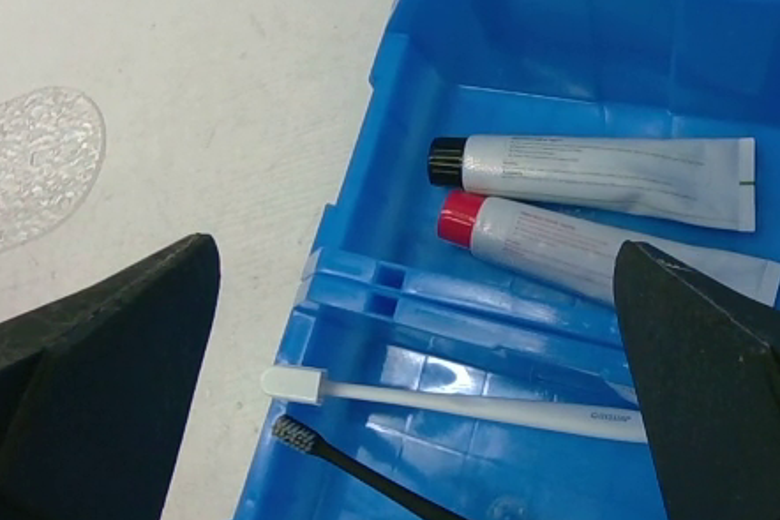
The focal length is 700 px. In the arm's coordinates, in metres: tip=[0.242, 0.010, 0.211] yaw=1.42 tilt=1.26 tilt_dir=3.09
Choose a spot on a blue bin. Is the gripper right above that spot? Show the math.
Blue bin: at (590, 36)
Spot straight below the gripper: (505, 329)
Gap right in the picture ~ 0.037 m
Gap up in the picture ~ 0.140 m
Picture right, in the arm's axes = (cos(yaw), sin(yaw)) = (cos(1.42), sin(1.42)) = (0.150, 0.989)
Picture up, in the arm's axes = (-sin(yaw), cos(yaw)) = (-0.989, 0.150)
Move = gap right * picture right + gap up * picture up = 0.037 * (0.150, 0.989) + 0.140 * (-0.989, 0.150) = (-0.133, 0.058) m
New position = tip + move = (0.242, 0.010) + (-0.133, 0.058) = (0.109, 0.068) m
Length of the move = sqrt((-0.133)**2 + 0.058**2) = 0.145 m
Lined up (within 0.02 m)? 0.145 >= 0.02, so no
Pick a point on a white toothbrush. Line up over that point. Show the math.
White toothbrush: at (302, 385)
Spot straight below the gripper: (505, 329)
Gap right in the picture ~ -0.096 m
Gap up in the picture ~ -0.015 m
Picture right, in the arm's axes = (cos(yaw), sin(yaw)) = (cos(1.42), sin(1.42)) = (0.150, 0.989)
Picture up, in the arm's axes = (-sin(yaw), cos(yaw)) = (-0.989, 0.150)
Move = gap right * picture right + gap up * picture up = -0.096 * (0.150, 0.989) + (-0.015) * (-0.989, 0.150) = (0.000, -0.097) m
New position = tip + move = (0.242, 0.010) + (0.000, -0.097) = (0.242, -0.087) m
Length of the move = sqrt(0.000**2 + (-0.097)**2) = 0.097 m
Lined up to begin with (within 0.02 m)? 0.097 >= 0.02, so no
